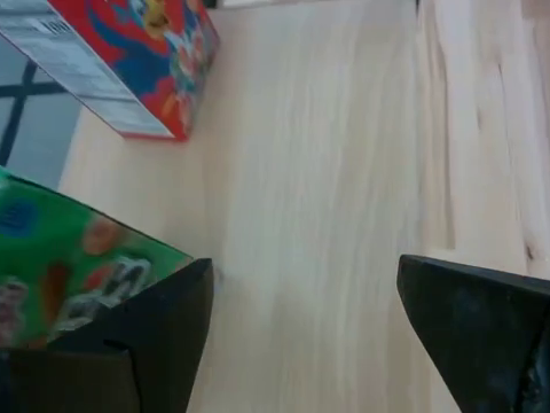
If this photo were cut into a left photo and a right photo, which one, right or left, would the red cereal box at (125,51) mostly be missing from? right
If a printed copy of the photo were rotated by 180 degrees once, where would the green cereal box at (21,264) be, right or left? right
